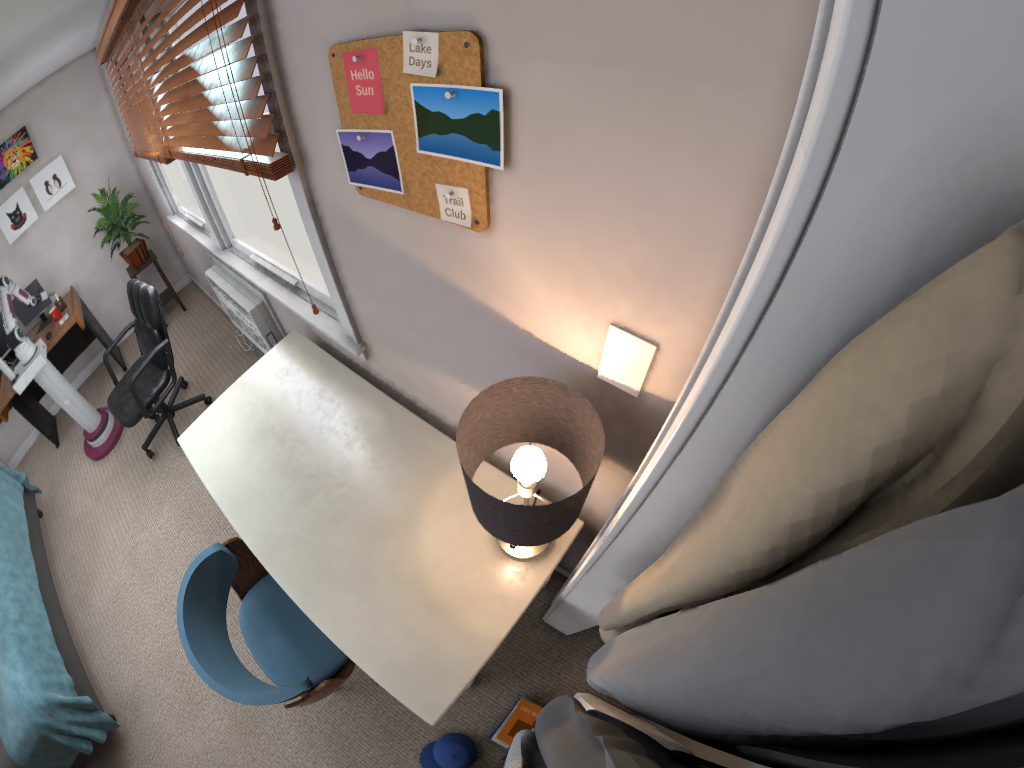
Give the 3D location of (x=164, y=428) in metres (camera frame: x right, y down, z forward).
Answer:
(-2.296, 0.294, 2.017)

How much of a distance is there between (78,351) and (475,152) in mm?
4051

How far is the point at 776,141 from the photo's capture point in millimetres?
261

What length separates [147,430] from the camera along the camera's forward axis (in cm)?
200.1

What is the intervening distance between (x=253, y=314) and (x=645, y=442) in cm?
168.6

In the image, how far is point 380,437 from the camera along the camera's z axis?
1.134 metres

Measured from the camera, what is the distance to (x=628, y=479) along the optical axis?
0.791 m

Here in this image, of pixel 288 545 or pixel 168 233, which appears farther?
pixel 168 233

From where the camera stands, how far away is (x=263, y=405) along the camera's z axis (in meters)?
1.200

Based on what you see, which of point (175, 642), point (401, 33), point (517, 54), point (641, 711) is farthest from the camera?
point (175, 642)

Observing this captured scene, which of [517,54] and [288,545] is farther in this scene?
[288,545]

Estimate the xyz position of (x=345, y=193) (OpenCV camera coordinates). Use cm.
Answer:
(-32.3, -37.0, 69.2)

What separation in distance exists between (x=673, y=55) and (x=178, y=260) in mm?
4168

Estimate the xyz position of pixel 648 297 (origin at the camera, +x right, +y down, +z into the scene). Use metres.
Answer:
(0.167, -0.106, 0.475)

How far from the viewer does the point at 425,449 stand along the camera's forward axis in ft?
3.648

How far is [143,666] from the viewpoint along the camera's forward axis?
1.126m

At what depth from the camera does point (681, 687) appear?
0.126 meters

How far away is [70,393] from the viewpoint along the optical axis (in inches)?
62.50

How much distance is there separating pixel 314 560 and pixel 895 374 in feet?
3.703

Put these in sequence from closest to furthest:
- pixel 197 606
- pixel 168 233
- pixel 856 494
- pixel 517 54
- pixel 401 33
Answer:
pixel 856 494 → pixel 517 54 → pixel 401 33 → pixel 197 606 → pixel 168 233

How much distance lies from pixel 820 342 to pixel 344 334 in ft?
3.969

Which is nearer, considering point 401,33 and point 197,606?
point 401,33

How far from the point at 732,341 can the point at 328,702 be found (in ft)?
6.257
